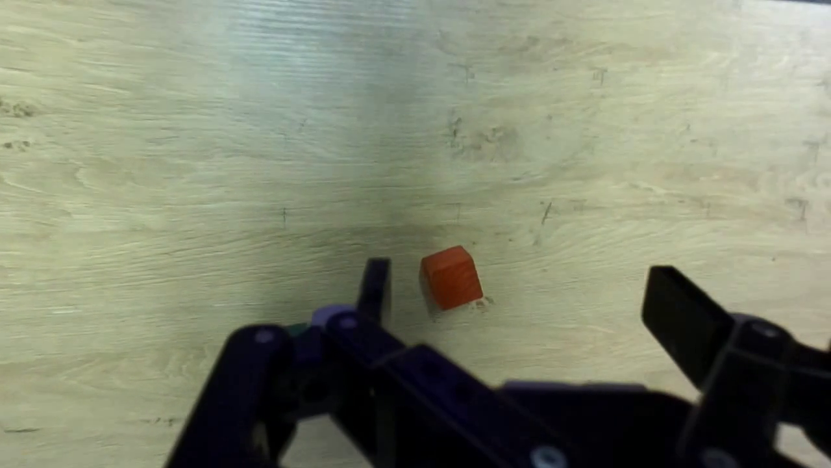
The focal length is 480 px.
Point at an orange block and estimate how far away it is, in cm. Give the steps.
Location: (448, 268)
Edges: (442, 251), (460, 304)
Span in the image = √((460 - 442)² + (304 - 251)²) = 56 px
Actual span ≈ 5.2 cm
Distance from the camera = focal length × actual span / span in the image = 480 × 5.2 / 56 = 44.6 cm
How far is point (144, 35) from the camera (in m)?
0.363
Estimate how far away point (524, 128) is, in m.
0.438
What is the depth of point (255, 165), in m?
0.401
